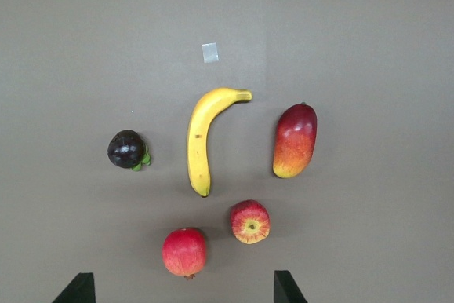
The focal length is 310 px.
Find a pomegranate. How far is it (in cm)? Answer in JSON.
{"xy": [184, 246], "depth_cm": 49.0}
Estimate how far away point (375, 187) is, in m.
0.529
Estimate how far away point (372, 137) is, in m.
0.515
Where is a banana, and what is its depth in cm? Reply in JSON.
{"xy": [219, 99], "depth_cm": 47.8}
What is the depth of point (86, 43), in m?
0.501
